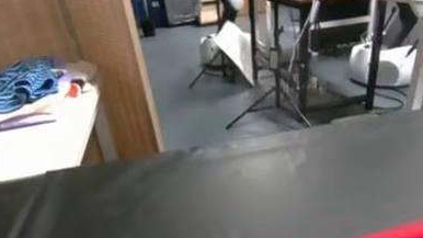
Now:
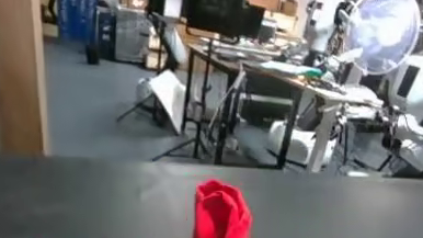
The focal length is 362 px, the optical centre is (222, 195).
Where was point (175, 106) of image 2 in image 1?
[244, 58]
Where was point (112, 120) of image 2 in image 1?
[185, 87]
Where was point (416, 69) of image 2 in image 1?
out of view
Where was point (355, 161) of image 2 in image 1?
out of view
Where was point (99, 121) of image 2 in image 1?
[174, 92]
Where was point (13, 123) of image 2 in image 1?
[122, 118]
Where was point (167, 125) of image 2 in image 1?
[239, 79]
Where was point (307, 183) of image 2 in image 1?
out of view
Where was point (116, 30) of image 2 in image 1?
out of view
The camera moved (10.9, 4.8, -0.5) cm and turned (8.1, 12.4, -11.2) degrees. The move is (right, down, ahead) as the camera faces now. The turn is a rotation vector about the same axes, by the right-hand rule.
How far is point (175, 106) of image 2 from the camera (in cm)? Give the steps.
Same point in image 1: (244, 58)
Lens distortion: small
Without the rotation = (244, 58) rotated by (-8.1, -12.4, 11.2) degrees = (187, 112)
Parallax in x = 187 - 175 = 12 px
Pixels from centre = 187 - 222 = -35 px
Depth = (focal length * move right - pixels from centre * move ahead) / parallax = (362 * 10.9 - (-35) * (-0.5)) / 12 = (3945.8 - 17.5) / 12 = 3928.3 / 12 = 327.4 cm
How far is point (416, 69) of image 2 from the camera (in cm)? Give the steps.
Same point in image 1: out of view, so can't triangulate
Estimated depth ≈ 185.0 cm
